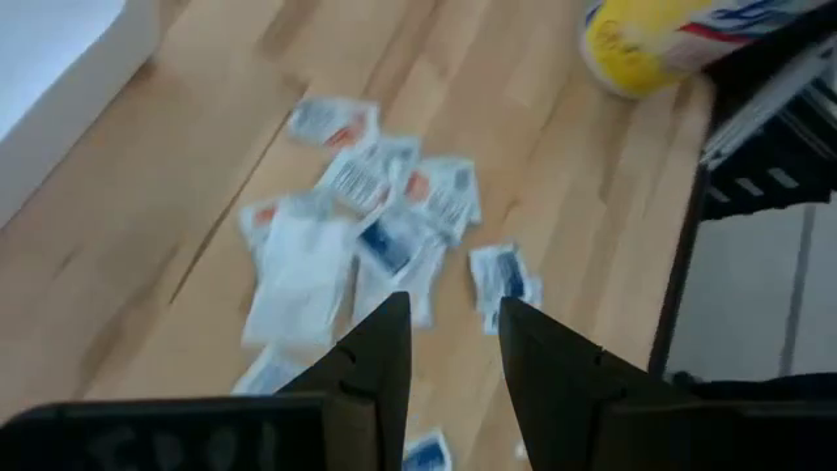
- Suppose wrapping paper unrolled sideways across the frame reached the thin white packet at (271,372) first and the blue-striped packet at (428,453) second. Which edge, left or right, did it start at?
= left
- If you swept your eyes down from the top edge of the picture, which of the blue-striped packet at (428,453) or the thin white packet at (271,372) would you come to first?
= the thin white packet
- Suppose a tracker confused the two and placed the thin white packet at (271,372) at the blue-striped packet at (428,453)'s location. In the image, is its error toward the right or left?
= right
